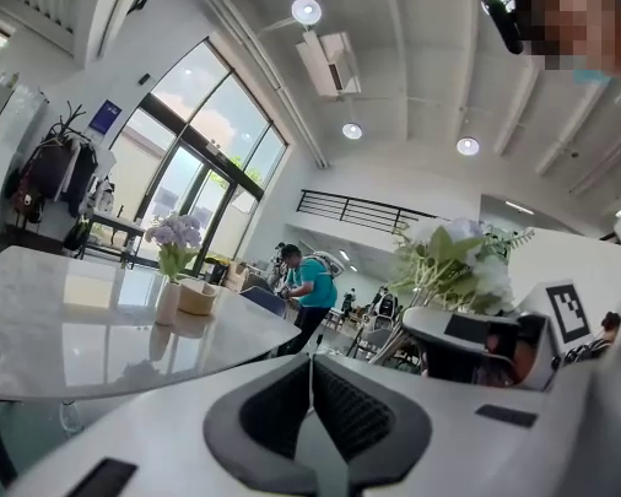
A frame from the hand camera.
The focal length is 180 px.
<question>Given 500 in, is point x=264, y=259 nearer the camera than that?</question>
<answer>yes</answer>
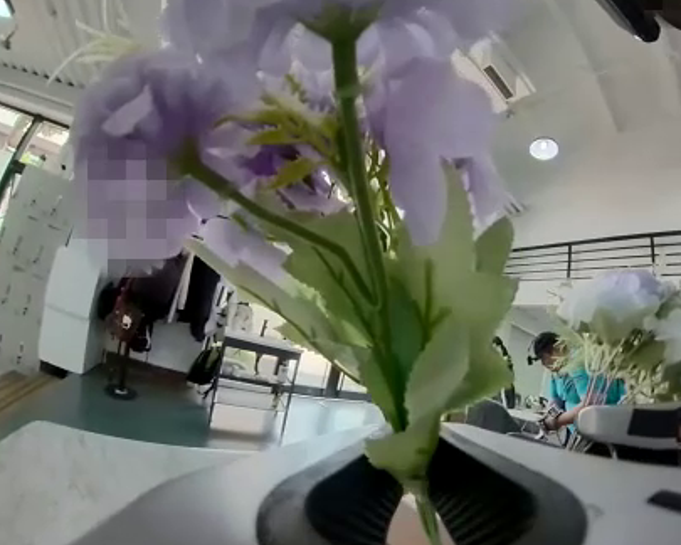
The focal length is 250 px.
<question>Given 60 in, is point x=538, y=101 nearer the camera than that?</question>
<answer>no</answer>
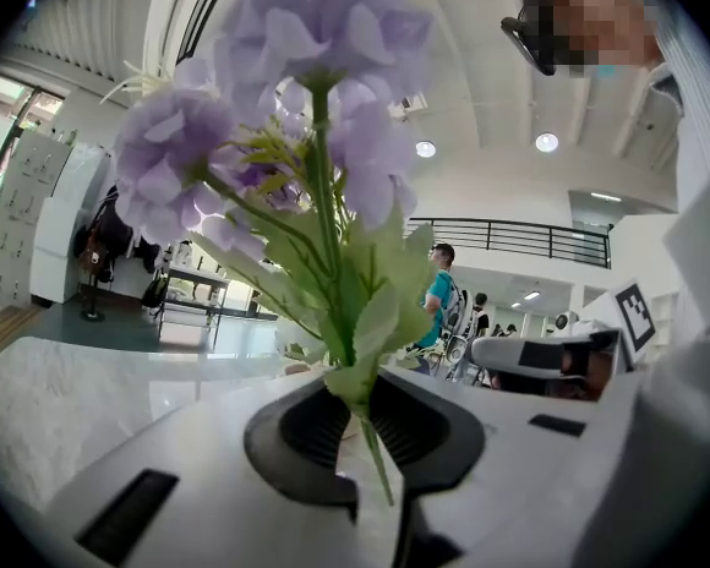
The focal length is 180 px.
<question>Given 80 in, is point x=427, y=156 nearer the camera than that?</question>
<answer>no</answer>
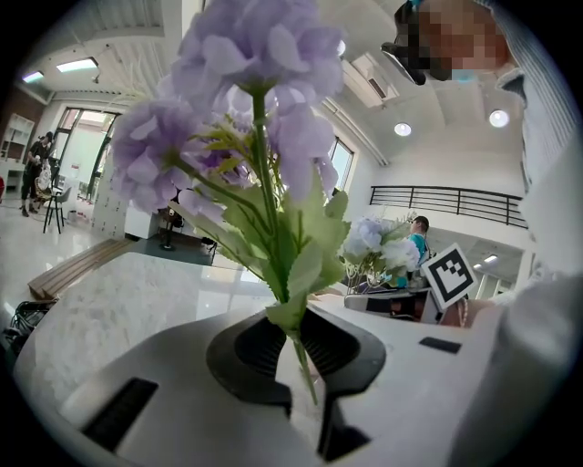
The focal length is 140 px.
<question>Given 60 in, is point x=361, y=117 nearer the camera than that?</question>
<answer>no</answer>
